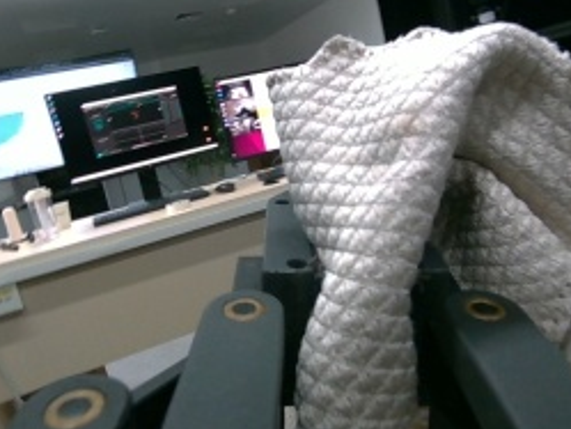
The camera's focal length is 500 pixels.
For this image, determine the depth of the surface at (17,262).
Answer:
148.2 centimeters
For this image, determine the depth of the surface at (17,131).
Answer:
400.5 centimeters
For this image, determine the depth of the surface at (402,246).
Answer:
7.1 centimeters
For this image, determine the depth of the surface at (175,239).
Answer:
165.2 centimeters
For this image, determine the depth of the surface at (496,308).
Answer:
7.1 centimeters
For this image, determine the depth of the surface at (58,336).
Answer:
156.5 centimeters
